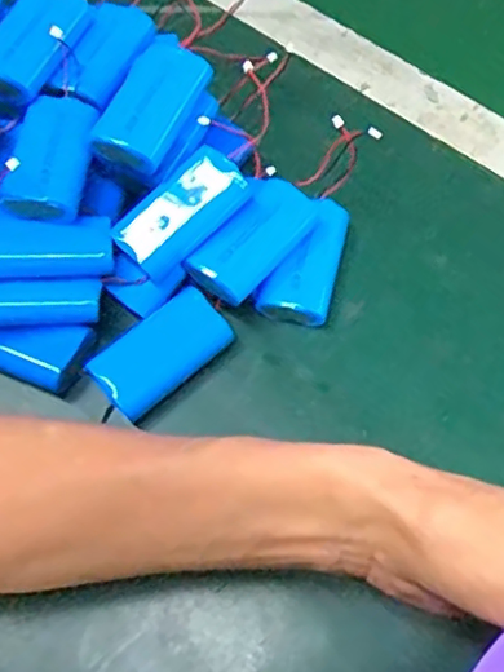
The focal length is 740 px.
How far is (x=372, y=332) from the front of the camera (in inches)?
15.08

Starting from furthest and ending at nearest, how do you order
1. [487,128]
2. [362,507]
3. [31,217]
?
[487,128], [31,217], [362,507]

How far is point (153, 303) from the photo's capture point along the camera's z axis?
0.380m

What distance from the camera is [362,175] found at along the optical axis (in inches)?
16.38

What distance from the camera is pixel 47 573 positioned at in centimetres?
30.0

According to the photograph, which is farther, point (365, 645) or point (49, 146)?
point (49, 146)

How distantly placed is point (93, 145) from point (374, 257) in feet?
0.509

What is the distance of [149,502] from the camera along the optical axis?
0.916 feet

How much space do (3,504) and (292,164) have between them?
9.57 inches

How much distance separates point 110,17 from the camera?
0.405 meters

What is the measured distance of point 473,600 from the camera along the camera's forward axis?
230 mm

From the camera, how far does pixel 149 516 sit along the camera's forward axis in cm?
28.1

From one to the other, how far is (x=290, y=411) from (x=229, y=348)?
4.5cm

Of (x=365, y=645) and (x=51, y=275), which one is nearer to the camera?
(x=365, y=645)

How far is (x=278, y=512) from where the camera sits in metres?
0.271

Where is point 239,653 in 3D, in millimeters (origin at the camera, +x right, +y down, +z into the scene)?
(-4, 135, 326)

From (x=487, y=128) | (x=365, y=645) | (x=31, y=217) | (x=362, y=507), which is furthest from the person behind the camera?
(x=487, y=128)

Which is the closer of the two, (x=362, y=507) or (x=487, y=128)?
(x=362, y=507)

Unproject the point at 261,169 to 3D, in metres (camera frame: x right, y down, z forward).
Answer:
(0.006, -0.093, 0.414)

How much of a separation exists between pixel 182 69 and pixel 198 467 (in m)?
0.202

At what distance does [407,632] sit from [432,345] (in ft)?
0.448

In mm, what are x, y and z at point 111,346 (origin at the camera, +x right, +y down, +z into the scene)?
(-67, 5, 365)

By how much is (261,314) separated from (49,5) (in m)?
0.195
